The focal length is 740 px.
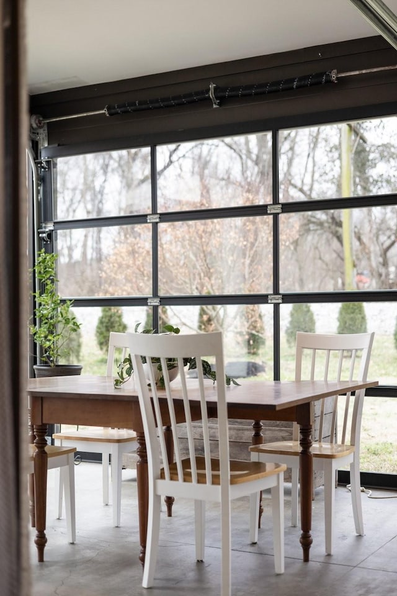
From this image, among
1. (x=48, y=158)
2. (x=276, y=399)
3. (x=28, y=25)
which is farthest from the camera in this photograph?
(x=48, y=158)

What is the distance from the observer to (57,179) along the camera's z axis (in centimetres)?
593

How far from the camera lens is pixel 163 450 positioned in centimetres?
273

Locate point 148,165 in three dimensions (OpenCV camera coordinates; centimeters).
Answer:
(-37, -98, 549)

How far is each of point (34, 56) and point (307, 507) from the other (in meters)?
3.64

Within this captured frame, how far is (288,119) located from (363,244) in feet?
3.23

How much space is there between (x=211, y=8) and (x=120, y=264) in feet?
6.67

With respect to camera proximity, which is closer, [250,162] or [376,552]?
[376,552]

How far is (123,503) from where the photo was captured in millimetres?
4316

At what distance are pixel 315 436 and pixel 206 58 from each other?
267 centimetres

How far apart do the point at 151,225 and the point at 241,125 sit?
3.23 ft

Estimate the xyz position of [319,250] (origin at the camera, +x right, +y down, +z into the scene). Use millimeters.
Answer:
(791, -311, 4852)

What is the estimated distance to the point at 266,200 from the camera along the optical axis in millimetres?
5035

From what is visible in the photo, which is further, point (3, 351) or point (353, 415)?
point (353, 415)

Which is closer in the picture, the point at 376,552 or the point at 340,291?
the point at 376,552

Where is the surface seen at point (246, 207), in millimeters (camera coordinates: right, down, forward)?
(331, -626, 5094)

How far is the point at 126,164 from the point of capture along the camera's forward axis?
18.4 feet

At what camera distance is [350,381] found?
3.60 metres

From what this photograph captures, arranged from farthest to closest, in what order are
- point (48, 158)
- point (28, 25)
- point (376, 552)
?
point (48, 158) → point (28, 25) → point (376, 552)

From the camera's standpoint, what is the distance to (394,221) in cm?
463

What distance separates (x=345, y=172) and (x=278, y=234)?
60cm

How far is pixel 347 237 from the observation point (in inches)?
188

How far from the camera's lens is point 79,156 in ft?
19.1
